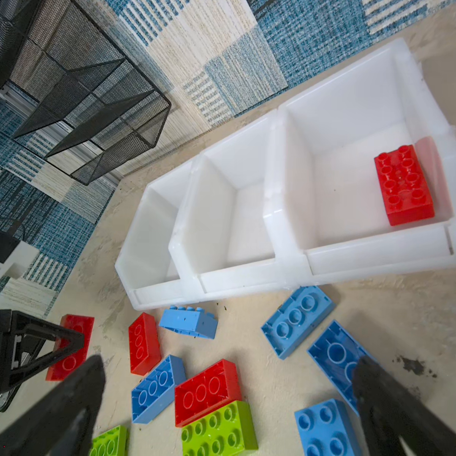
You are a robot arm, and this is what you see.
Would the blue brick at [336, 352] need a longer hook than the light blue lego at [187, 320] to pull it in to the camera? no
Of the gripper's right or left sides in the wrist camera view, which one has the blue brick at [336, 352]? right
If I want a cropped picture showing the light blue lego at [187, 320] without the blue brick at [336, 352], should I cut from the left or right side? right
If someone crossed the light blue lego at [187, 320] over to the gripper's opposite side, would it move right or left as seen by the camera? right
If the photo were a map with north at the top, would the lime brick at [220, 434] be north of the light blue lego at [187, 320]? no
